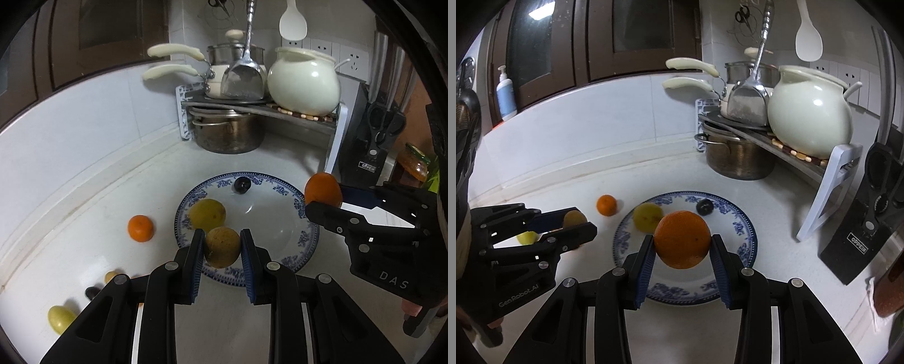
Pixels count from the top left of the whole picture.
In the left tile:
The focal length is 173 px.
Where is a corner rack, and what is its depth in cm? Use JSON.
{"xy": [334, 134], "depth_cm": 24.1}
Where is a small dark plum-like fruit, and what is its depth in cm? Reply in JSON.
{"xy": [242, 185], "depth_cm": 29.0}
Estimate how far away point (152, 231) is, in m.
0.228
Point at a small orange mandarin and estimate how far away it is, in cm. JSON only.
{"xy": [141, 228], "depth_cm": 21.4}
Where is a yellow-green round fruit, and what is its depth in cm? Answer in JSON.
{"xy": [207, 215], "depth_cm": 21.3}
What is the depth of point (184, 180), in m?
0.341
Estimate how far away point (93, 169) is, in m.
0.298
